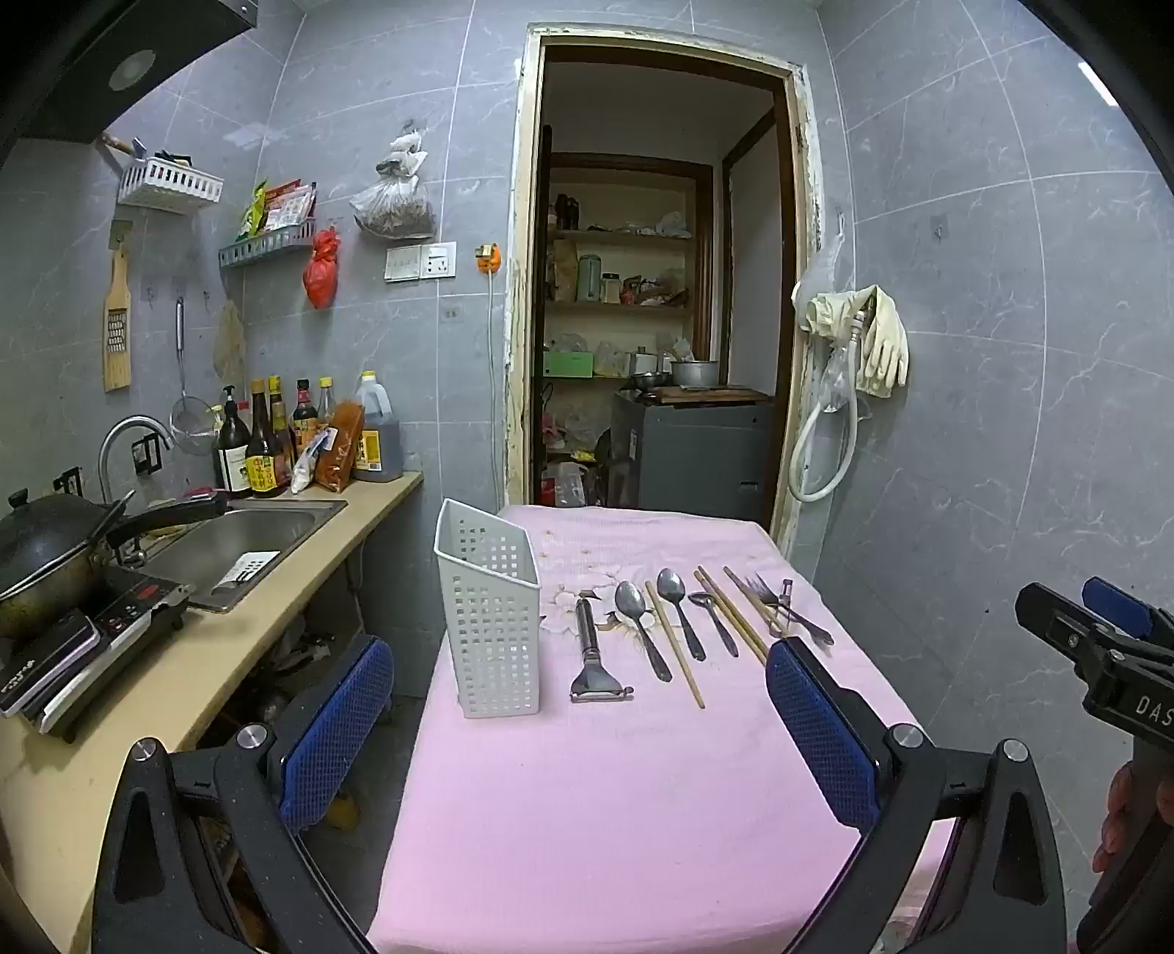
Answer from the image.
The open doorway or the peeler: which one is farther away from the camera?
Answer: The open doorway
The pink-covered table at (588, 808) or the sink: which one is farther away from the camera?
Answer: The sink
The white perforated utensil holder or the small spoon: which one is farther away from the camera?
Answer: The small spoon
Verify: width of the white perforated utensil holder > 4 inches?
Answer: Nope
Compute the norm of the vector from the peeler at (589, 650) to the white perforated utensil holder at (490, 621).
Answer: 6.4 inches
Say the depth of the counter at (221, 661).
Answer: 14.2 inches
